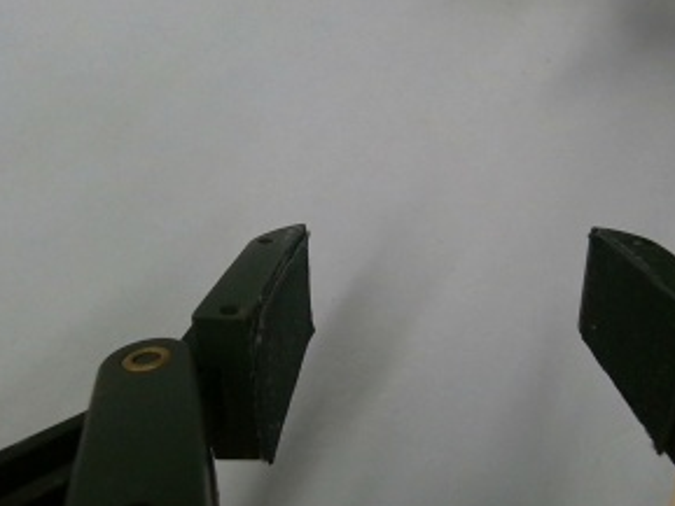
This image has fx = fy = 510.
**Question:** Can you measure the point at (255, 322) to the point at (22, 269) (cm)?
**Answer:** 10.1 cm

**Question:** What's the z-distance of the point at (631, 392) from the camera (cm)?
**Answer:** 8.2 cm

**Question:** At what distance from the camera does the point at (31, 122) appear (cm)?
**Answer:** 16.0 cm

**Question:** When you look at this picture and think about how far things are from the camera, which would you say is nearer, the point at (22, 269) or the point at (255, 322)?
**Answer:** The point at (255, 322)

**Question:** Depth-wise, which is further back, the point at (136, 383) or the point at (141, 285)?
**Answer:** The point at (141, 285)

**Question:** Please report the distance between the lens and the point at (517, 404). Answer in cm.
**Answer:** 14.2 cm

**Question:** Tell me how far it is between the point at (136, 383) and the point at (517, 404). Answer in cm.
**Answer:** 11.1 cm

